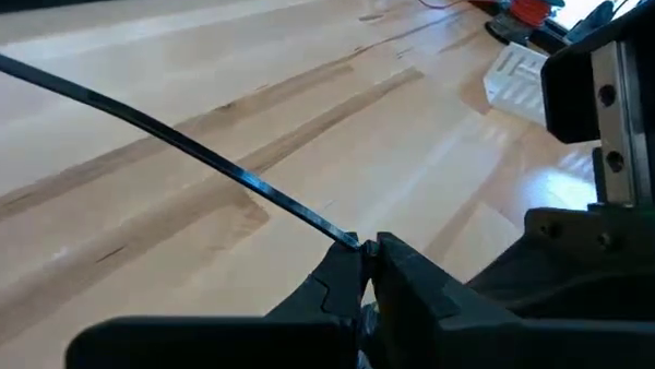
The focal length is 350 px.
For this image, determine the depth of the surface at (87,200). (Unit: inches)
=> 7.2 in
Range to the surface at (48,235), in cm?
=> 16.6 cm
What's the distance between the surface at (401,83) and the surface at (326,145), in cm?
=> 15.6 cm
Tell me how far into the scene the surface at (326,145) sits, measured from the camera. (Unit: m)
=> 0.277 m
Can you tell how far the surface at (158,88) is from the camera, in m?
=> 0.254 m
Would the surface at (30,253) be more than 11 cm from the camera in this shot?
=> Yes
